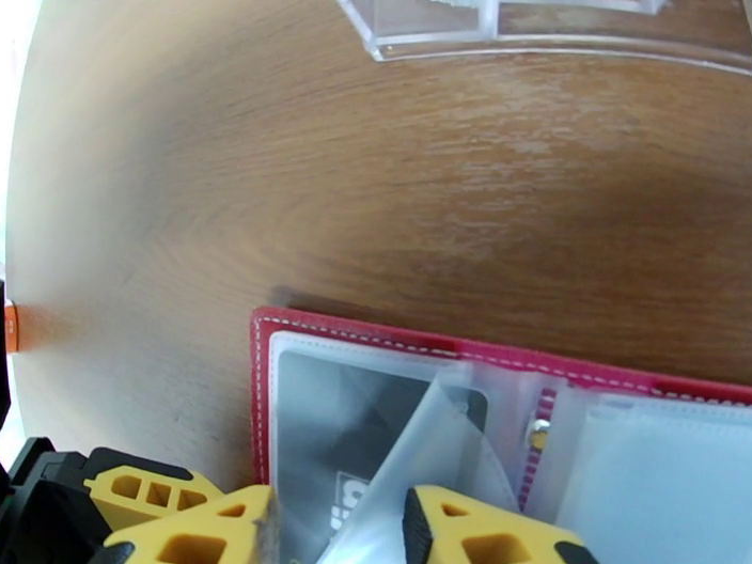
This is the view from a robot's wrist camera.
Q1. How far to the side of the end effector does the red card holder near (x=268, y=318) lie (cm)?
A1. Maybe 2.7 cm left.

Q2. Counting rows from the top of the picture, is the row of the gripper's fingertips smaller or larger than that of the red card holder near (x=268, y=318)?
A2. The row number is larger for the gripper's fingertips.

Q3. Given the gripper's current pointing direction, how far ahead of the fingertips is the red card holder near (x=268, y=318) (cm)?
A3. That'd be 4.6 cm.

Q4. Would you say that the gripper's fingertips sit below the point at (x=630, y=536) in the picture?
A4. No.

